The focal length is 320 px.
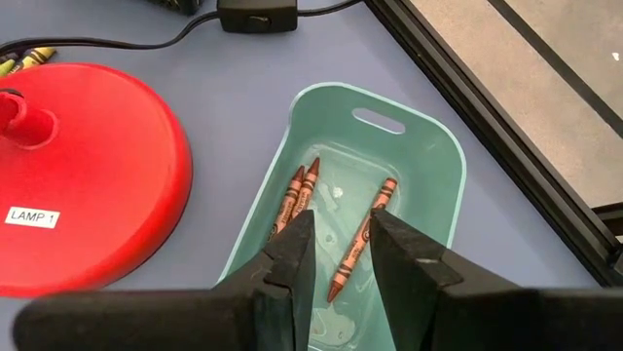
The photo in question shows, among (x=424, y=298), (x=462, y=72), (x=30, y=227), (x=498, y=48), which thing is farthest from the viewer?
(x=498, y=48)

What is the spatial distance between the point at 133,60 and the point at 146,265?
15.3 cm

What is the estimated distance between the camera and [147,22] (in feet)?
0.82

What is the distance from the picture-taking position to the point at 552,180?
0.23 m

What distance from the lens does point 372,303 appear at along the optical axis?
201 millimetres

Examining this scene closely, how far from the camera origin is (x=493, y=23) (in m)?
1.35

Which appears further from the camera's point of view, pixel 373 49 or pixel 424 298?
pixel 373 49

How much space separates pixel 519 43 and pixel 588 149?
51.4 centimetres

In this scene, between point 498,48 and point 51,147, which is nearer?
point 51,147

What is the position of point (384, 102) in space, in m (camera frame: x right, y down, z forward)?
(0.041, -0.041, 0.180)

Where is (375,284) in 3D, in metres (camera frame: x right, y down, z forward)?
(0.041, 0.070, 0.205)

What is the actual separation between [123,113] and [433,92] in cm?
22.8

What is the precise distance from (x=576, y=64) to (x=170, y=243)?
68.85 inches

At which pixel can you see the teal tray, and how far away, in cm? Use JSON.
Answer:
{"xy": [428, 137], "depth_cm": 18.8}

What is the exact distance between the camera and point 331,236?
21.3 centimetres

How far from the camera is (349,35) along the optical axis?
10.48 inches

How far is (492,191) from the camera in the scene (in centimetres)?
23.7

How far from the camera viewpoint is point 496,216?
9.11 inches
